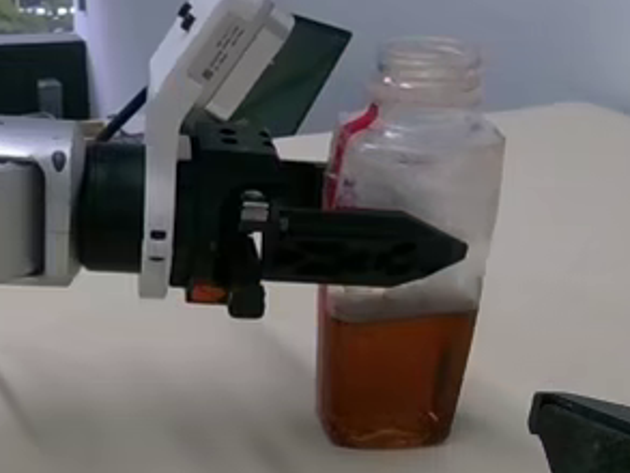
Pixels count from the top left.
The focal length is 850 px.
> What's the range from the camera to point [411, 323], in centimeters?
34.6
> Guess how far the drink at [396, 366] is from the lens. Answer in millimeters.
354
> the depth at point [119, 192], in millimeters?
311
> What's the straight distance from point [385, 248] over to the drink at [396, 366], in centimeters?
5.8
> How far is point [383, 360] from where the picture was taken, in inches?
13.8
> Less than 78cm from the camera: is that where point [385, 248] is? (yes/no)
yes
